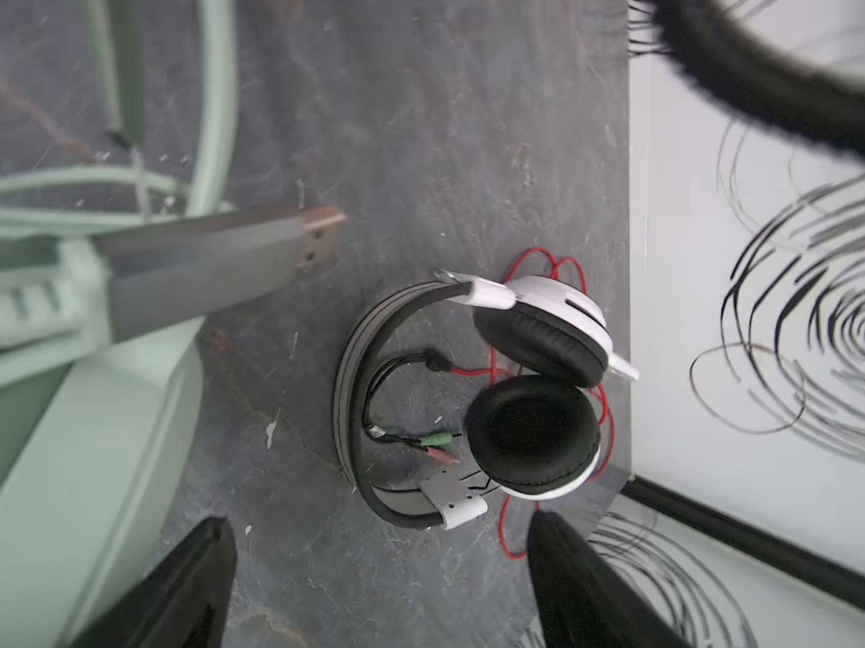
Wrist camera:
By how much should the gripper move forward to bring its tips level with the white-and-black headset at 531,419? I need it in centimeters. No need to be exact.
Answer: I'd say 18 centimeters.
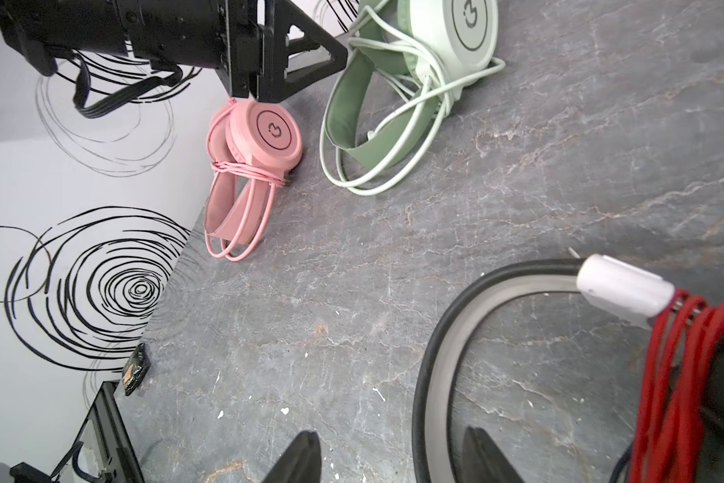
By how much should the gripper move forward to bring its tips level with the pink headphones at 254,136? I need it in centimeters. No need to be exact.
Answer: I'd say 37 centimeters.
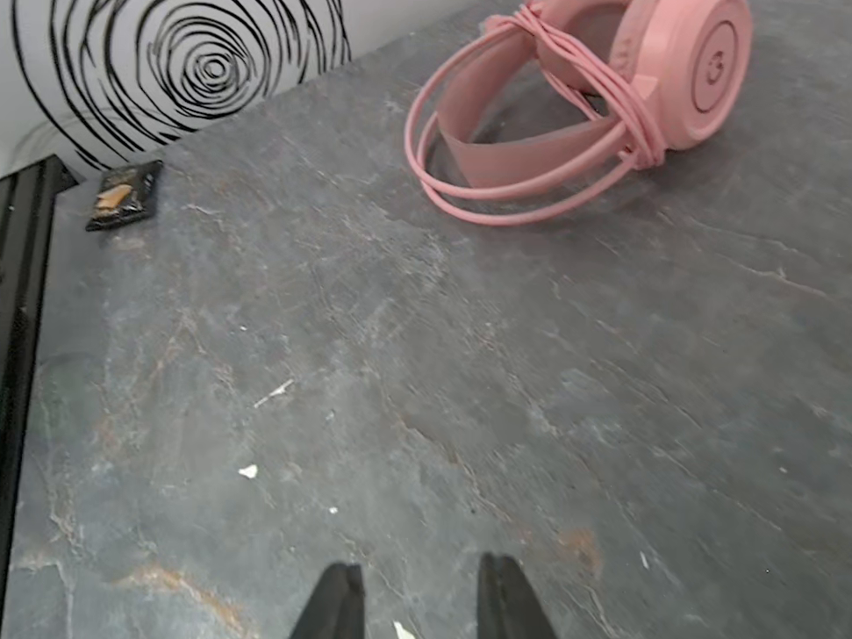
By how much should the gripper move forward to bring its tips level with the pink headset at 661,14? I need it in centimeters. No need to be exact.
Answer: I'd say 30 centimeters.
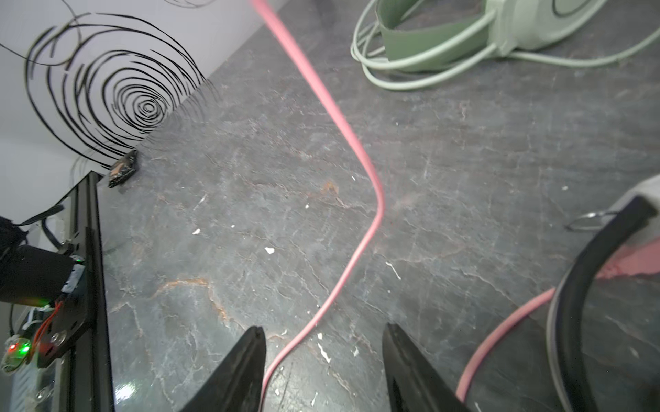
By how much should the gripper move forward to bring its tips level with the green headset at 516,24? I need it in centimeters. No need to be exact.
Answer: I'd say 16 centimeters.
